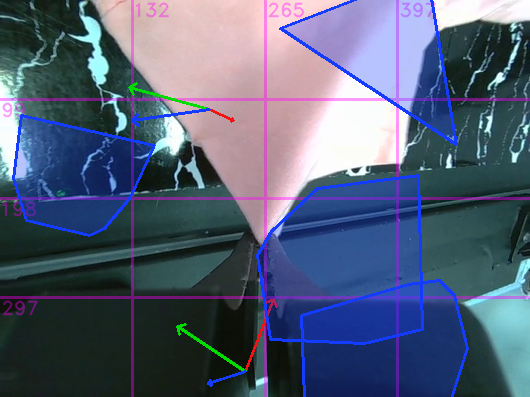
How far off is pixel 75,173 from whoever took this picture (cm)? That's 16.1 centimetres.
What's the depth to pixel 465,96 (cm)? Its depth is about 27.0 centimetres.
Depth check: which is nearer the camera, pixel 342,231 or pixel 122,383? It's pixel 122,383.
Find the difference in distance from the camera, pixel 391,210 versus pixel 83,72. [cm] Roughly 12.8 centimetres farther from the camera.
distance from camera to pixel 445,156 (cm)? It's roughly 28.2 centimetres from the lens.
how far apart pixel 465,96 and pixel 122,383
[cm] My estimate is 31.9 centimetres.
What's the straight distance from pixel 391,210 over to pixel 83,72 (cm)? Estimated: 24.1 centimetres.
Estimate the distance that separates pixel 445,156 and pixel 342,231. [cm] That's roughly 12.0 centimetres.
